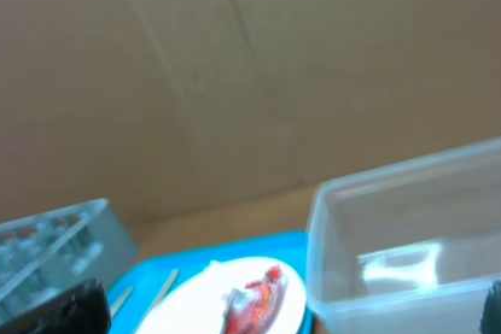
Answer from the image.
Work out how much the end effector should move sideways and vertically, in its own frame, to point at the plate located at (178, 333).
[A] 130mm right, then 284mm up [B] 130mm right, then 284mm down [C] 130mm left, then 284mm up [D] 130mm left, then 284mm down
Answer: D
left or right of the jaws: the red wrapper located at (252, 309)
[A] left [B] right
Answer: A
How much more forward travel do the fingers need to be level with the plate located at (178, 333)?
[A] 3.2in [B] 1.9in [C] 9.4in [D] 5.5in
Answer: C
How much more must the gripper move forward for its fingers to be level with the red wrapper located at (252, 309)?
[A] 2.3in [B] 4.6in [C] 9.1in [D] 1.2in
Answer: C
